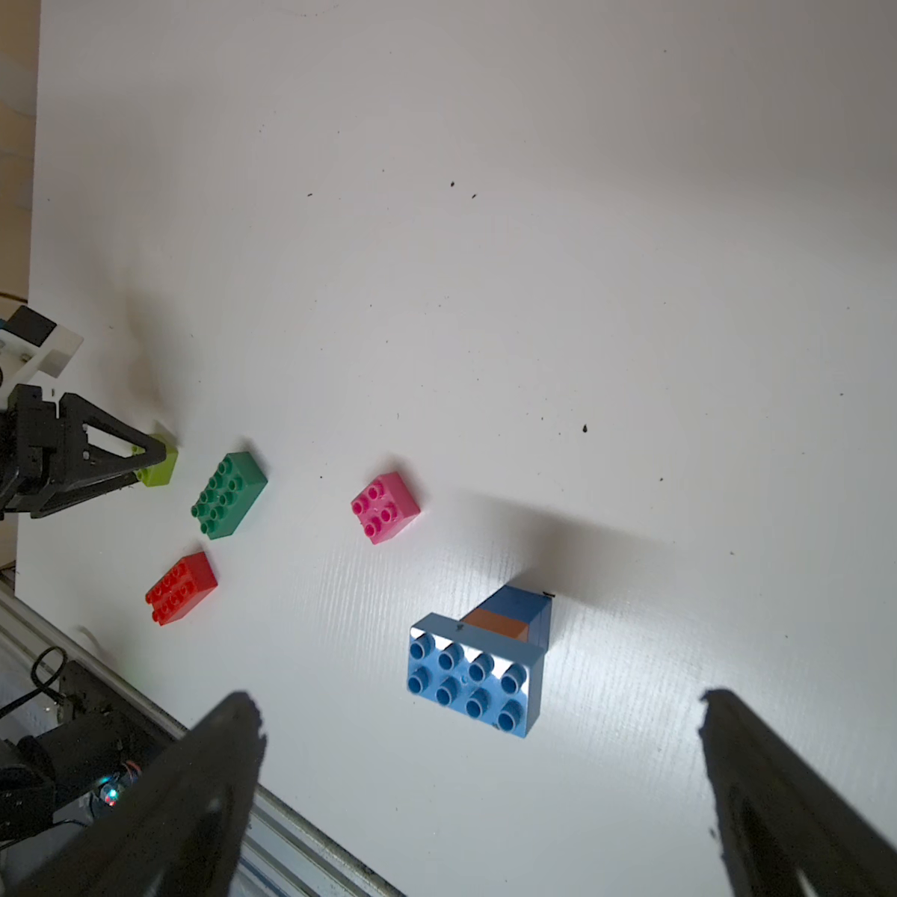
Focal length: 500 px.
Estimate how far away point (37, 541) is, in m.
0.602
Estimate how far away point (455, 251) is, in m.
0.307
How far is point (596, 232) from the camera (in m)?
0.270
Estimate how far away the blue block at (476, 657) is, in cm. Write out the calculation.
Actual span ≈ 6.4 cm
Opposite edges: (408, 649), (542, 665)
Apparent span = sqrt((542 - 408)^2 + (665 - 649)^2) = 135 px
Depth = focal length * actual span / apparent span = 500 * 6.4 / 135 = 23.7 cm
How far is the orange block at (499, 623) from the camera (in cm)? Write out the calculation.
Actual span ≈ 3.3 cm
Opposite edges: (467, 613), (527, 633)
Apparent span = sqrt((527 - 467)^2 + (633 - 613)^2) = 63 px
Depth = focal length * actual span / apparent span = 500 * 3.3 / 63 = 26.2 cm
